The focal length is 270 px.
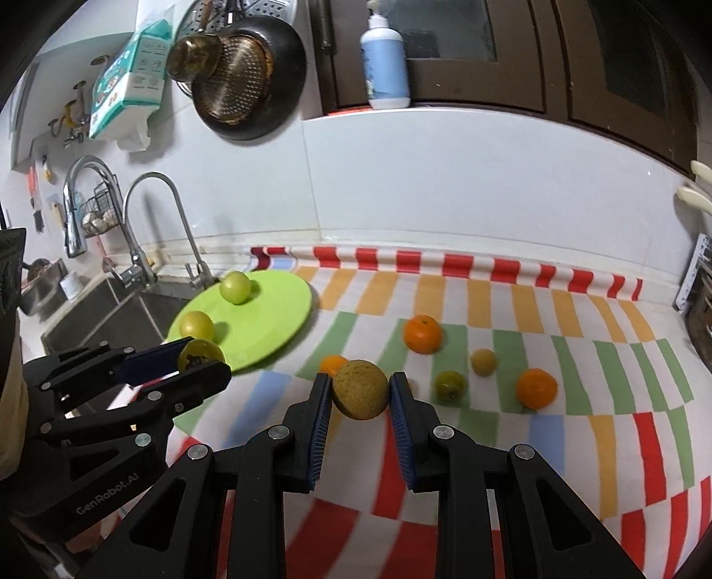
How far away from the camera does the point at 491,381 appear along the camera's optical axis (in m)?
0.24

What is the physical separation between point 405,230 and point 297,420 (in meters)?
0.37

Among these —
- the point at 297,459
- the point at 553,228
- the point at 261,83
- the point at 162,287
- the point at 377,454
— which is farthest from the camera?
the point at 162,287

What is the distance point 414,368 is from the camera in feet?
0.90

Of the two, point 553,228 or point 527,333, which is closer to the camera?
point 527,333

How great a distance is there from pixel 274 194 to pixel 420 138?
25.9 centimetres

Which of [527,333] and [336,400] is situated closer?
[336,400]

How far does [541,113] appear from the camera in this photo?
272 millimetres

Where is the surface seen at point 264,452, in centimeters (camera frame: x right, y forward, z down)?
(-2.8, 6.8, 4.2)

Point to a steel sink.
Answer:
(111,312)

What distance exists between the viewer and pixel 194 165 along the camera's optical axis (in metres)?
0.43

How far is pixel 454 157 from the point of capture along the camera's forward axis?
1.036 ft

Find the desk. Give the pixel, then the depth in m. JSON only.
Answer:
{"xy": [490, 312], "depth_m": 0.328}

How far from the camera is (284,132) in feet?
1.17

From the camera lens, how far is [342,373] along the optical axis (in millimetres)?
116

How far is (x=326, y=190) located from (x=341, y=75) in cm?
21.0

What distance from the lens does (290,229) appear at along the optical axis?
46.6 centimetres

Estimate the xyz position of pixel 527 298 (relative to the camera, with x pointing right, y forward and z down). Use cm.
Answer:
(24.0, 34.1, -1.2)

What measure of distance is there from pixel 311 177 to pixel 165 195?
0.41 m
